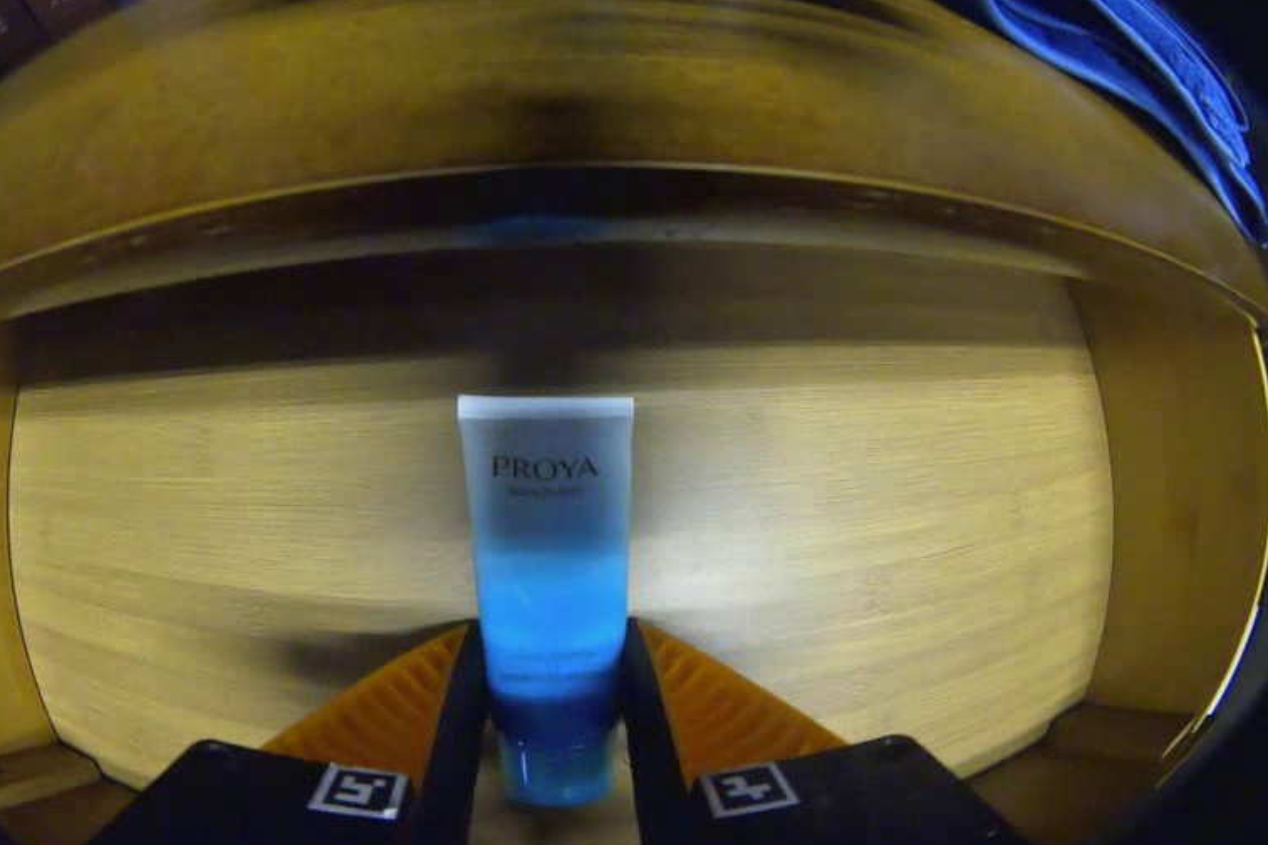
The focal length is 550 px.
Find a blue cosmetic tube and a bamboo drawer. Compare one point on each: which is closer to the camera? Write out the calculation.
Blue cosmetic tube: pixel (547, 549), depth ≈ 12.1 cm
Bamboo drawer: pixel (898, 532), depth ≈ 16.5 cm
Compare the depths: 12.1 < 16.5
Closer to the camera: blue cosmetic tube
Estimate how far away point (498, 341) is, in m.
0.18
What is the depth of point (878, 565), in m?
0.16
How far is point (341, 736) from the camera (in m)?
0.08
